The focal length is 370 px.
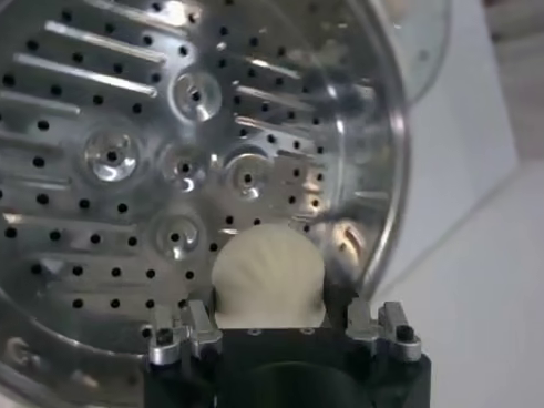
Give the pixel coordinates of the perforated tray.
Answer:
(64,200)

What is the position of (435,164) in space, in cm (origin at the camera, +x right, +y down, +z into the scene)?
(27.1, -6.5, 61.8)

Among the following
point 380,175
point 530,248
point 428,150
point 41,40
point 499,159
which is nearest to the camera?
point 41,40

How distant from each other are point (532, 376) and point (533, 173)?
39.1 cm

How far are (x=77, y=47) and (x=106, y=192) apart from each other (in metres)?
0.099

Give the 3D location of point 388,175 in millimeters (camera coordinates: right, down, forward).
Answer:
(92, -22, 295)

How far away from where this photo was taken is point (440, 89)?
0.605 m

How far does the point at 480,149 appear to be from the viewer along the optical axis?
0.668m

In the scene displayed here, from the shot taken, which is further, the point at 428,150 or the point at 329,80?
the point at 428,150

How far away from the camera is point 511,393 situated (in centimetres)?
38.1

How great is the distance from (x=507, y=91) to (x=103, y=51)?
774 mm

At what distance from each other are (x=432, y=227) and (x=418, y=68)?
0.854ft

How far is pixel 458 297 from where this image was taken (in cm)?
51.3

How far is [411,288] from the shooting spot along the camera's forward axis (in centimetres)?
57.1

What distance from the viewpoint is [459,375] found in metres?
0.423

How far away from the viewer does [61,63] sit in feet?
0.778

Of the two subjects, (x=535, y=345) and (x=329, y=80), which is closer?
(x=329, y=80)

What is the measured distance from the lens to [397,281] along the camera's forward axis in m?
0.599

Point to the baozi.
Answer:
(268, 279)
